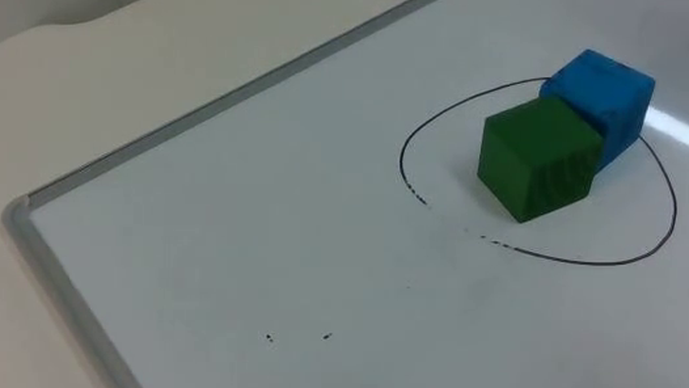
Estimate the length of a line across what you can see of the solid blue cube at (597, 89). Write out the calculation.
Real size ≈ 6.3 cm
Endpoints: (575, 60), (636, 138)
Size in the image = √((636 - 575)² + (138 - 60)²) = 99 px
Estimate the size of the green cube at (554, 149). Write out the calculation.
Real size ≈ 7.5 cm
Endpoints: (481, 179), (598, 133)
Size in the image = √((598 - 481)² + (179 - 133)²) = 126 px
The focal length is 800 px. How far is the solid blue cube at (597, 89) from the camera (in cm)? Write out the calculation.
Distance = focal length × real size / size in the image = 800 × 6.3 / 99 = 50.9 cm
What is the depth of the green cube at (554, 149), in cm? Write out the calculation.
Distance = focal length × real size / size in the image = 800 × 7.5 / 126 = 47.6 cm
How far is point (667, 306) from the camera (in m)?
0.45
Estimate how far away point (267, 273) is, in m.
0.49
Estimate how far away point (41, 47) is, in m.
0.69
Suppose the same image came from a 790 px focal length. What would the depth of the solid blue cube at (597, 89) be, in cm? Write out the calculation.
Distance = focal length × real size / size in the image = 790 × 6.3 / 99 = 50.3 cm
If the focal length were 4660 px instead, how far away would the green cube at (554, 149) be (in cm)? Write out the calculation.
Distance = focal length × real size / size in the image = 4660 × 7.5 / 126 = 277.4 cm
